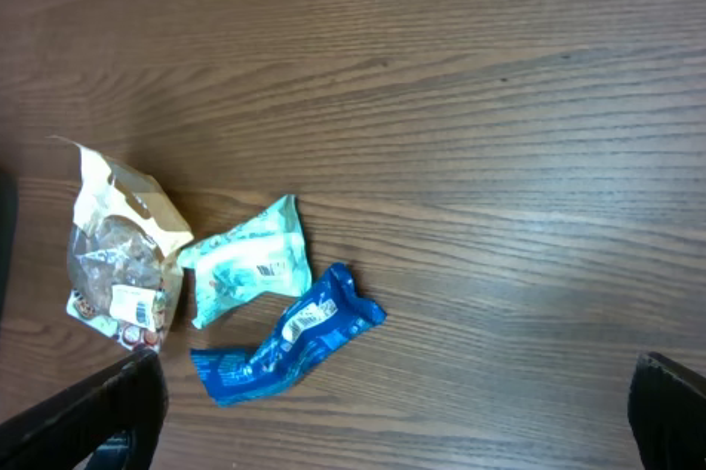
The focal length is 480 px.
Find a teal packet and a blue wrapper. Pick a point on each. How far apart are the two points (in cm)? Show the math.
Teal packet: at (245, 261), depth ≈ 39.5 cm
Blue wrapper: at (331, 315), depth ≈ 37.1 cm
Difference across the image ≈ 8.3 cm
Depth difference = 39.5 - 37.1 = 2.4 cm
Total distance = √(difference across the image² + depth difference²) = √(8.3² + 2.4²) = 8.6 cm
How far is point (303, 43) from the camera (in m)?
0.435
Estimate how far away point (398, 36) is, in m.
0.401
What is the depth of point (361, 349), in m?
0.392
